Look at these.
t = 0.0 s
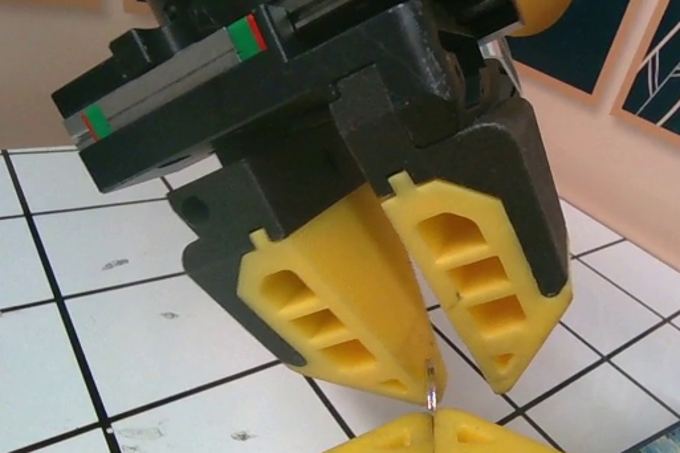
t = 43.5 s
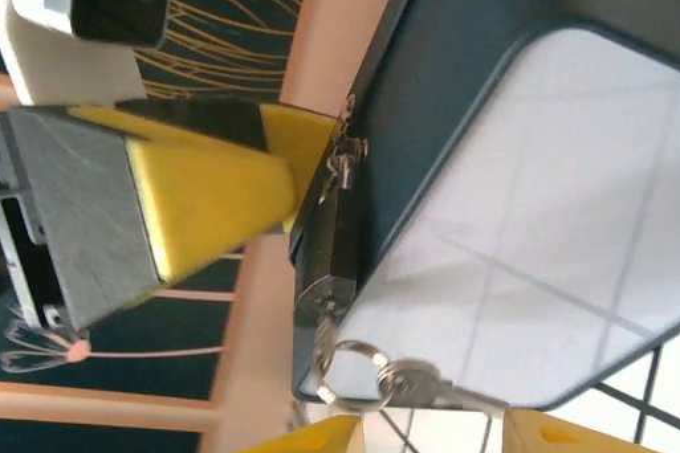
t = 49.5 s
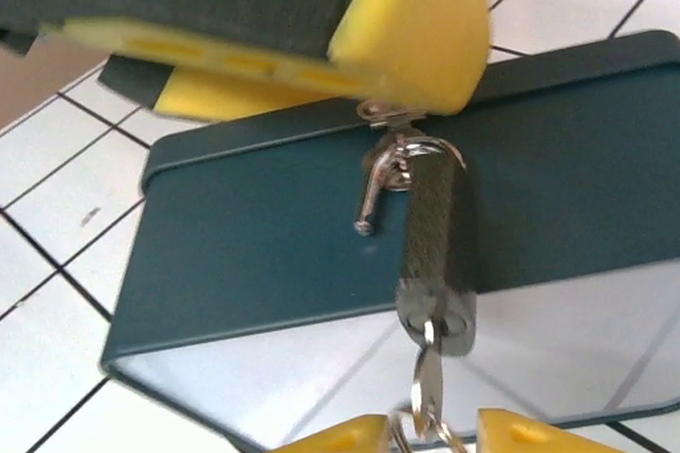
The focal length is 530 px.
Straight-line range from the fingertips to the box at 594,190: 0.069 meters.
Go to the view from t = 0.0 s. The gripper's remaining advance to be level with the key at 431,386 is 0.032 meters.
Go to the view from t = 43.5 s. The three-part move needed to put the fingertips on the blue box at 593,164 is 0.036 meters to the right, 0.037 meters up and 0.044 meters forward.
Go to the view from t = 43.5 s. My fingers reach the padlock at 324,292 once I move 0.026 meters to the left, 0.004 meters up and 0.043 meters forward.
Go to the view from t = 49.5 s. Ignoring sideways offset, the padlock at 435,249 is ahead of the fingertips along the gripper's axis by 0.020 meters.
